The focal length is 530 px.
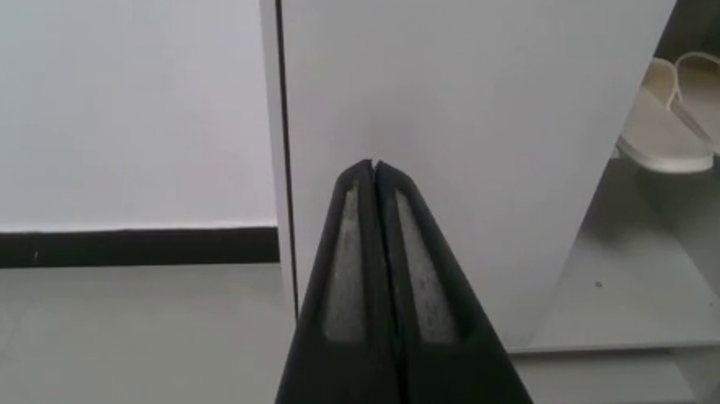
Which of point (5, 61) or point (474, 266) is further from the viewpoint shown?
point (5, 61)

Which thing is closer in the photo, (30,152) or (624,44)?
(624,44)

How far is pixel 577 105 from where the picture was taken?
1.088 ft

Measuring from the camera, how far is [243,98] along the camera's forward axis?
23.13 inches

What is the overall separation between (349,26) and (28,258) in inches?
24.94

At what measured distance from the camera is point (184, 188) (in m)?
0.660

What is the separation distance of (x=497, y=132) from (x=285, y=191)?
13.7cm

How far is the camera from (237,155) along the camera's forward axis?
636 mm

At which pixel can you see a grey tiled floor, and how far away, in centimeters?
(56, 375), 60.8 centimeters

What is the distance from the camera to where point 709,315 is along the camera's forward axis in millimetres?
562

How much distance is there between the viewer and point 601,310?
560 mm

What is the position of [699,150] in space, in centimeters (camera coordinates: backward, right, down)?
(-41.9, 25.6, -3.9)

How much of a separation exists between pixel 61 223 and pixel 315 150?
50.9cm

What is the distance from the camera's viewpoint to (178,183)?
0.654 metres

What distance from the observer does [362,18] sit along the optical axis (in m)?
0.276

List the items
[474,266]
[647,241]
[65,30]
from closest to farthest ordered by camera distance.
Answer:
1. [474,266]
2. [65,30]
3. [647,241]

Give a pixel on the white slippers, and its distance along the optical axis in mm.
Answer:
(701,108), 471 mm

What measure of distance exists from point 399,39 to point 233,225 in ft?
1.549

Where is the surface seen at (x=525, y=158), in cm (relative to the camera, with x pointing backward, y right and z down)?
(-35.5, 10.6, -2.8)
